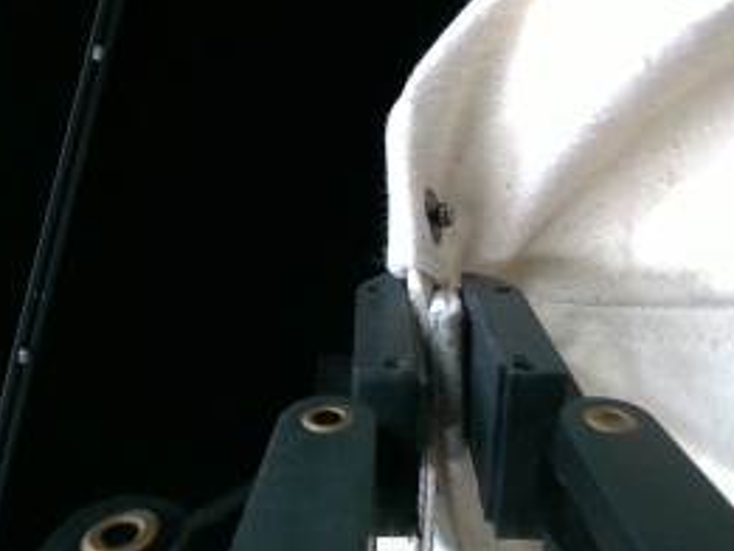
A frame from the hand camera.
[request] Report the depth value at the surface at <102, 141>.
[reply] It's 108.5 cm away.
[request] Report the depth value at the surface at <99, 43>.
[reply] It's 105.6 cm away.
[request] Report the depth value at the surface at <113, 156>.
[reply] It's 109.5 cm away.
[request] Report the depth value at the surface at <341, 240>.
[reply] It's 131.1 cm away.
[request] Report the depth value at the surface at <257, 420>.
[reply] It's 128.9 cm away.
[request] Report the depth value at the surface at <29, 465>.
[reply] It's 110.5 cm away.
